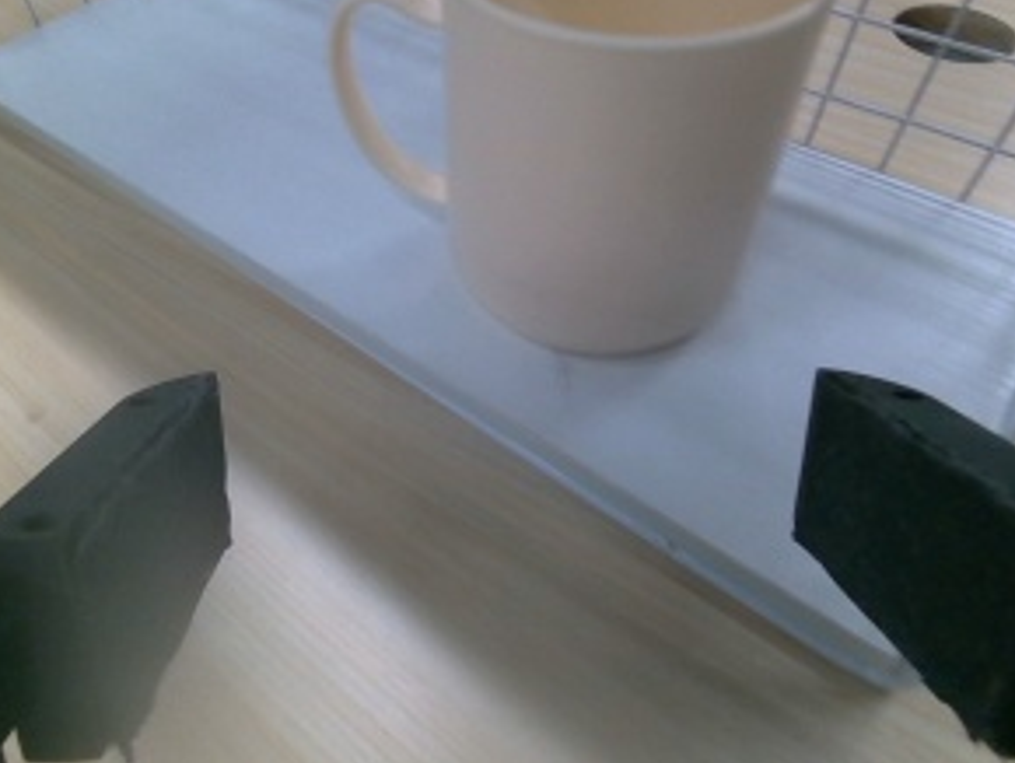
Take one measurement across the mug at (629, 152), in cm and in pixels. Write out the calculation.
Physical span ≈ 10.5 cm
Edges: (369, 152), (778, 152)
Span in pixels = 778 - 369 = 409 px
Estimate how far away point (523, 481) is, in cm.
20.1
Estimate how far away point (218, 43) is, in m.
0.322
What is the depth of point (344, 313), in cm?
22.1
